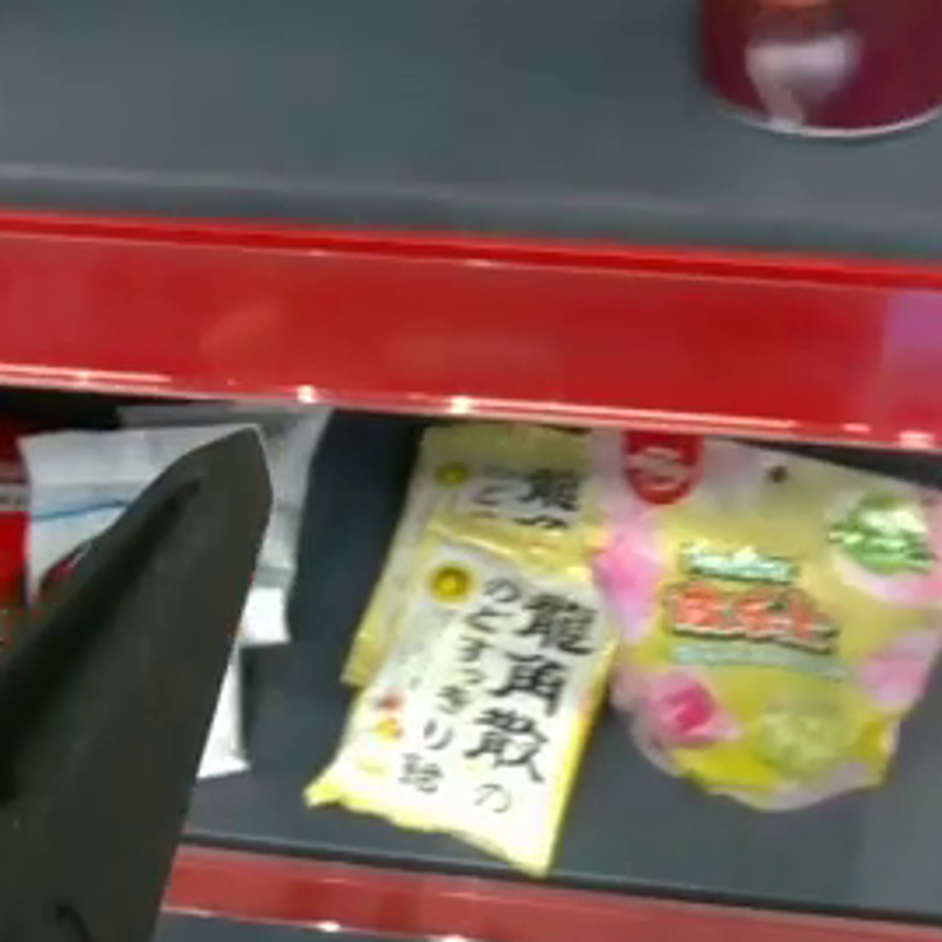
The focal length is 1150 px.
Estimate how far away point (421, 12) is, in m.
0.296
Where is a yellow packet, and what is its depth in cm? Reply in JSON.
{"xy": [474, 705], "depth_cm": 61.5}
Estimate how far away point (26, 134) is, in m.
0.264
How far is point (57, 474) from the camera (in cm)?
67.6
